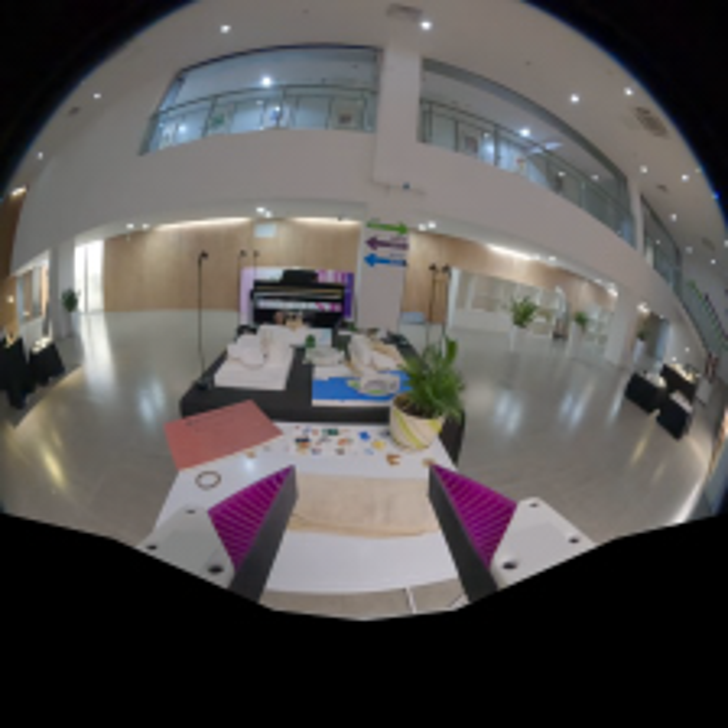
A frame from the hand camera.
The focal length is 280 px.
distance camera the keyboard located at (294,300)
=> About 3.94 meters.
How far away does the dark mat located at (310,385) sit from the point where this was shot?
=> About 1.28 meters.
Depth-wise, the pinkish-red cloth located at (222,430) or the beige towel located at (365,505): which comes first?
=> The beige towel.
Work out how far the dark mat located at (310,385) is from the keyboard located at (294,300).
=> About 2.94 meters.
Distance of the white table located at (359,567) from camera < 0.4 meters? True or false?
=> False.
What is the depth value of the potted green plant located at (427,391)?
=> About 0.80 meters.
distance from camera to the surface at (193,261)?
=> About 4.84 meters.
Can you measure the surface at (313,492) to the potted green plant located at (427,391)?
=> About 0.42 meters.
